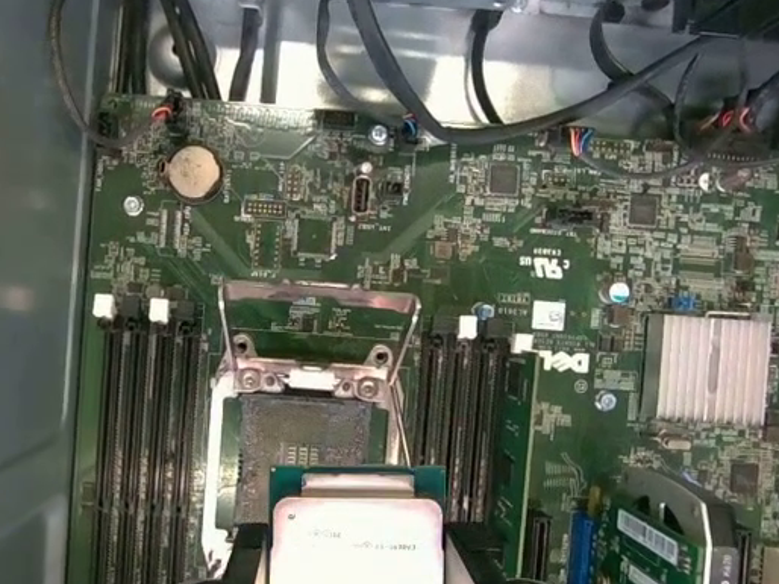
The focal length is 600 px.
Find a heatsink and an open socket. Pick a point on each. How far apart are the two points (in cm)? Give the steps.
Heatsink: at (705, 367), depth ≈ 23.4 cm
Open socket: at (302, 445), depth ≈ 23.8 cm
Gap in the image plane ≈ 16.2 cm
Depth gap = 23.8 − 23.4 = 0.4 cm
Distance = √(gap in the image plane² + depth gap²) = √(16.2² + 0.4²) = 16.2 cm
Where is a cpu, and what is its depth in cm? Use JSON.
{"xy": [355, 568], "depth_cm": 15.0}
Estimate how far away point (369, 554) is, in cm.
15.0
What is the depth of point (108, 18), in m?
0.24
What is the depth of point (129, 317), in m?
0.23
